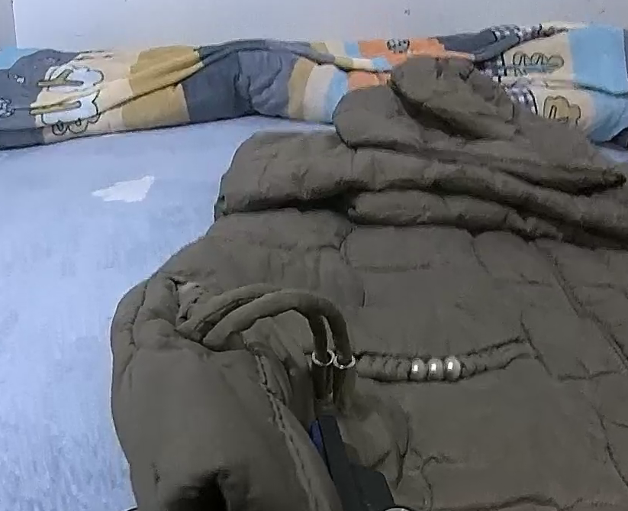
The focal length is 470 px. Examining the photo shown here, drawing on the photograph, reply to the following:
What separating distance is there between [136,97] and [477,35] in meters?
0.677

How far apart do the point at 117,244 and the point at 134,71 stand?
51.0 cm

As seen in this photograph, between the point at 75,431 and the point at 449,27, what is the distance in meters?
1.261

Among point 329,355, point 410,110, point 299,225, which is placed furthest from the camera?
point 410,110

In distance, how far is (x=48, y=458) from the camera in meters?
0.193

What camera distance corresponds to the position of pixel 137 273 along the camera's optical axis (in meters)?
0.349

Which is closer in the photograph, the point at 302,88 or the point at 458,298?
the point at 458,298

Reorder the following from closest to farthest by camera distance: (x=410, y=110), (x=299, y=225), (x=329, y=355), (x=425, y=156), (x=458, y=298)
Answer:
(x=329, y=355) < (x=458, y=298) < (x=299, y=225) < (x=425, y=156) < (x=410, y=110)

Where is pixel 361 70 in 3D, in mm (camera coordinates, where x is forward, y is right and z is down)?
(783, 87, -325)

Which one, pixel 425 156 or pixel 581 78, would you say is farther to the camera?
pixel 581 78

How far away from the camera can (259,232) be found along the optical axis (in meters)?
0.318

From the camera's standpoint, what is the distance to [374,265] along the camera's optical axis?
0.307 m

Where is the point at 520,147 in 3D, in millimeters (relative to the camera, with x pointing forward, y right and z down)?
(399, 191, -103)

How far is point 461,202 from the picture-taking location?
1.177 feet

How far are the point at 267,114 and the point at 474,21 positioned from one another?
2.369 feet

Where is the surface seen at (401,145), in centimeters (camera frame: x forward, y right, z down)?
(39.5, 7.6, -9.5)

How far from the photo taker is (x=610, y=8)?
1.065 meters

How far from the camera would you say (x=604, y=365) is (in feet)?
0.742

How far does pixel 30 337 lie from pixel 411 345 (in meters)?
0.247

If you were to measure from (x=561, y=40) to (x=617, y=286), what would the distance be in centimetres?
73.6

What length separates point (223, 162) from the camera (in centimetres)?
58.2

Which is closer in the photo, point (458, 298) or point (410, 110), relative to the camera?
point (458, 298)

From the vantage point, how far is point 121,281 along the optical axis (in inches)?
13.35
